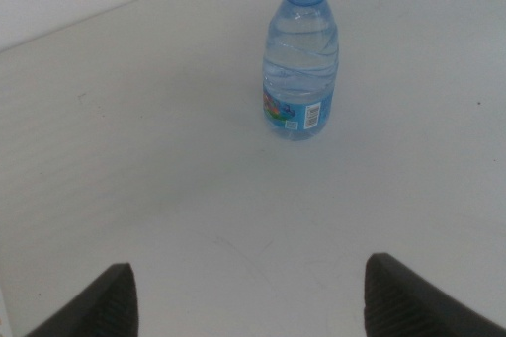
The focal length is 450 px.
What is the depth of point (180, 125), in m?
0.463
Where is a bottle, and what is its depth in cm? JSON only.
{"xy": [299, 68], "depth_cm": 34.6}
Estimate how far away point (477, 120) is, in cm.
43.2
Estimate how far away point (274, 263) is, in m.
0.369
